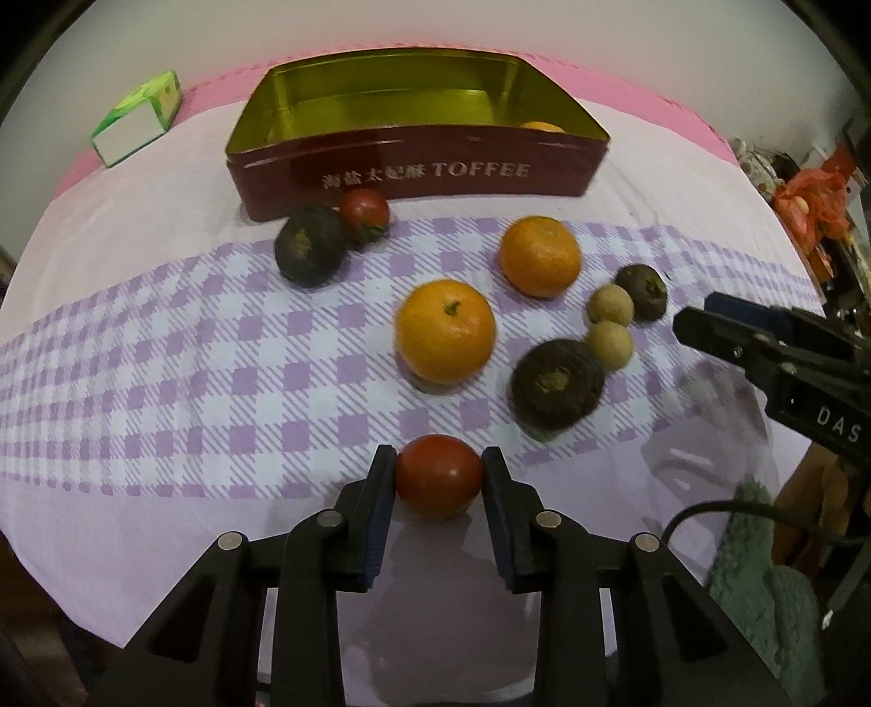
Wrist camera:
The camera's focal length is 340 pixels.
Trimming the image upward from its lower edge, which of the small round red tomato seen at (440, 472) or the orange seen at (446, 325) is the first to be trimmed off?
the small round red tomato
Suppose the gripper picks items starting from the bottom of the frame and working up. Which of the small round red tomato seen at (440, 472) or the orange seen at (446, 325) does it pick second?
the orange
